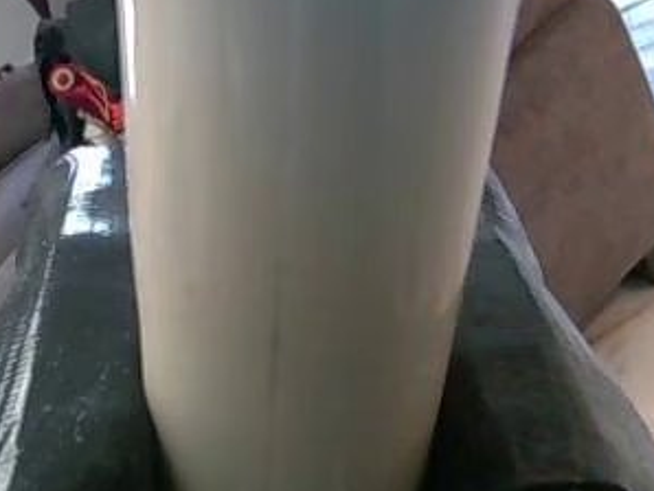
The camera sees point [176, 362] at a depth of 58 mm.
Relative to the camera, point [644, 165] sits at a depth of 1059 mm.
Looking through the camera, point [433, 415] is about 64 mm away.
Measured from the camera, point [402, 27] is 59 mm away.
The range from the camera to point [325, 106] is 61 mm.
